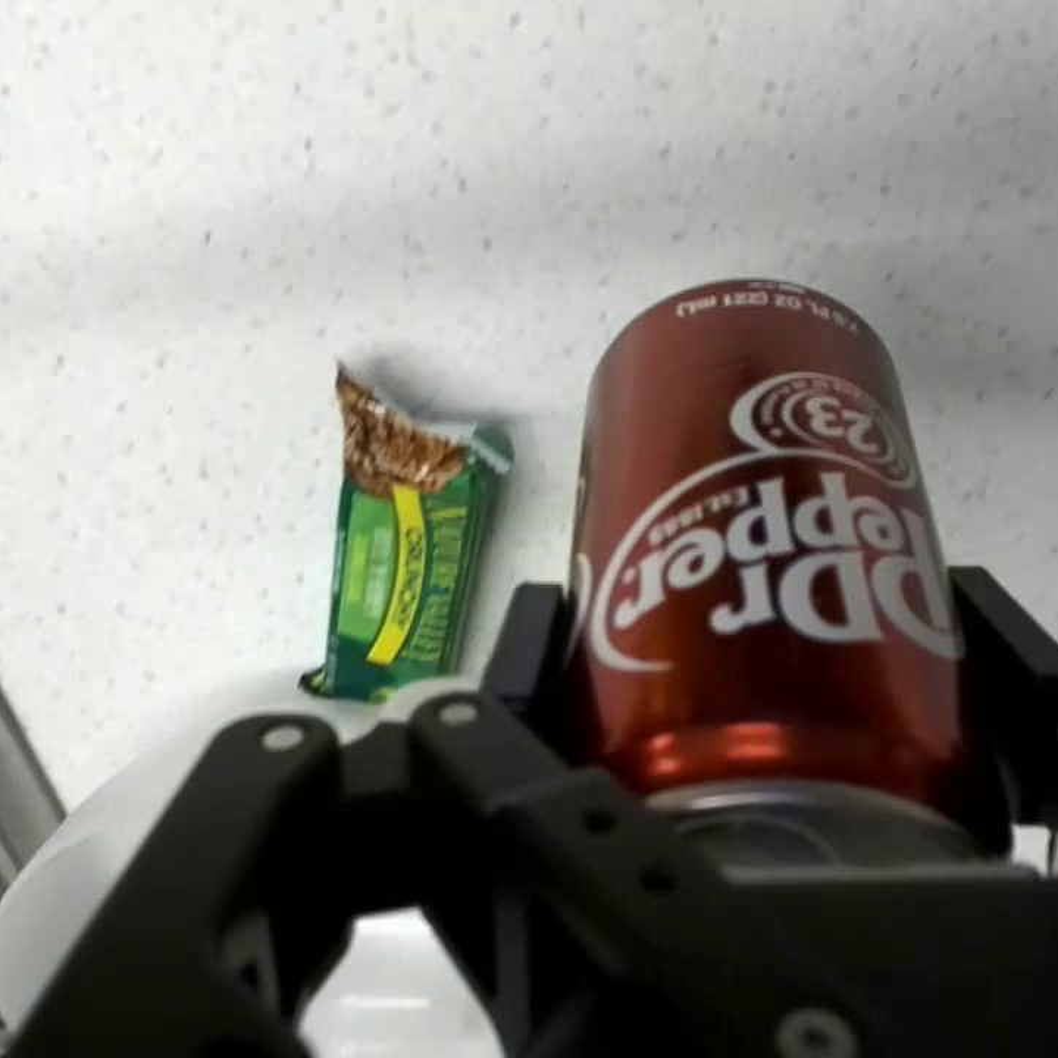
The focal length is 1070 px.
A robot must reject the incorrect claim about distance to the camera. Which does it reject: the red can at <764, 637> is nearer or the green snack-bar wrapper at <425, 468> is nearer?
the green snack-bar wrapper is nearer

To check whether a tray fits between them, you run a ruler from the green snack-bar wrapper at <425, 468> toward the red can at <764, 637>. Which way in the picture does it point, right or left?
right

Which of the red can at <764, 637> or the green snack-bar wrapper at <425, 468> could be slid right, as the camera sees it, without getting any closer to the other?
the red can

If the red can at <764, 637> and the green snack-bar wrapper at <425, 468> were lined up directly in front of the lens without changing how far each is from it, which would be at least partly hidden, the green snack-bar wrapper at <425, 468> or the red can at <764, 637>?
the green snack-bar wrapper

